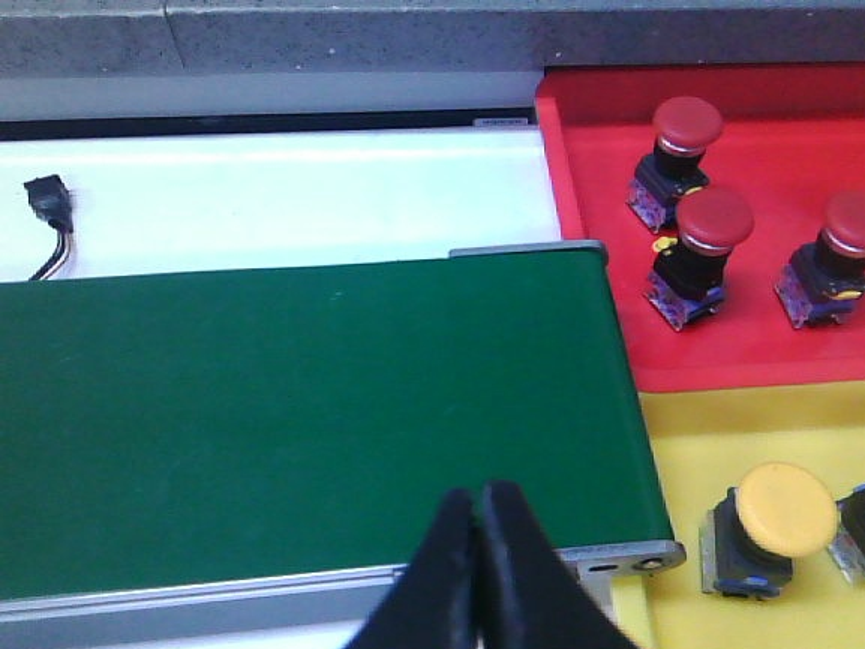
(1) Does the yellow tray @ (x=690, y=450) lie closer than 20 centimetres to the tips of the claw? Format: JSON
Solution: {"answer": false}
(2) State the distance between the gripper fingertips and the red tray @ (x=781, y=323). I need it in centimetres. Format: JSON
Solution: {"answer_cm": 35.6}
(3) Tell me how much farther the gripper must advance to line up with the green belt @ (x=302, y=411). I need it in centimetres. Format: JSON
Solution: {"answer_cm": 18.4}
(4) Left or right: which way must the jaws travel to line up with the green belt @ (x=302, y=411)? Format: JSON
Solution: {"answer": "left"}
